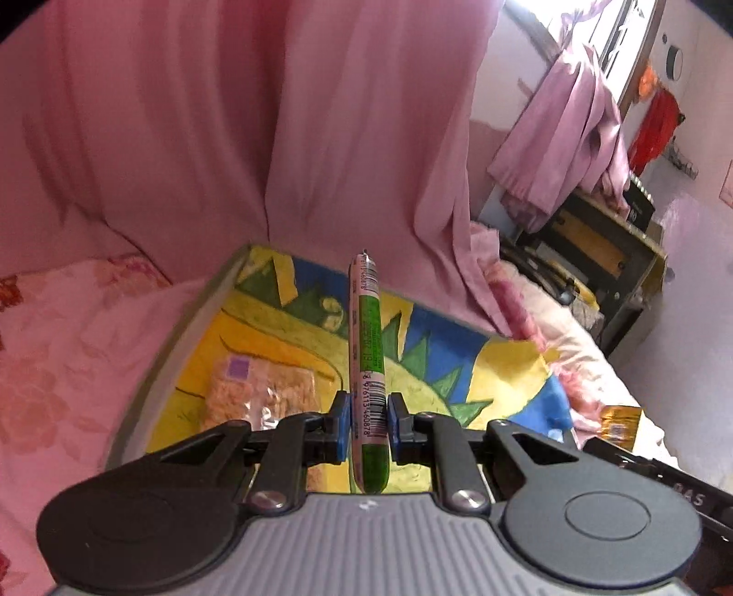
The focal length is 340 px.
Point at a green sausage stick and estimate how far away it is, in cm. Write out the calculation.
Location: (367, 339)
Opposite edges: (349, 372), (384, 371)
Span in the image = sqrt((384 - 349)^2 + (372 - 371)^2) = 35 px
Real span ≈ 1.6 cm
Distance = focal length * real span / span in the image = 340 * 1.6 / 35 = 15.5 cm
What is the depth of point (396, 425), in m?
0.111
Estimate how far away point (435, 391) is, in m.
0.304
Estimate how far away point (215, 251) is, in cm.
33.3
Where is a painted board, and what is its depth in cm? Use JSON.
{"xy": [256, 339], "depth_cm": 25.7}
